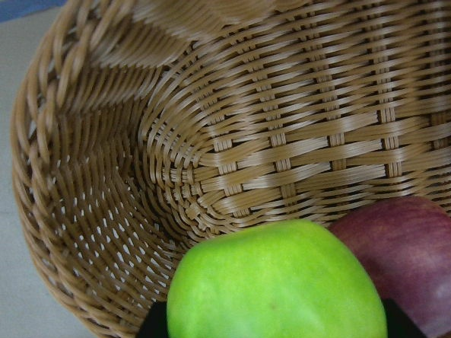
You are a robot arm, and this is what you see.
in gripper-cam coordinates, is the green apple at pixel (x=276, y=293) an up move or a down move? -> Up.
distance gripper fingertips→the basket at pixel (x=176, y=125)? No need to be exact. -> 0.11 meters.
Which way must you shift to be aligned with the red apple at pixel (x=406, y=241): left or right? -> Right.
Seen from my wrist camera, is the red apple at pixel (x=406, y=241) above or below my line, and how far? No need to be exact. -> Up by 0.03 meters.
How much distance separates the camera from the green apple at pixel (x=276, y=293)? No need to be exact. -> 0.12 meters.
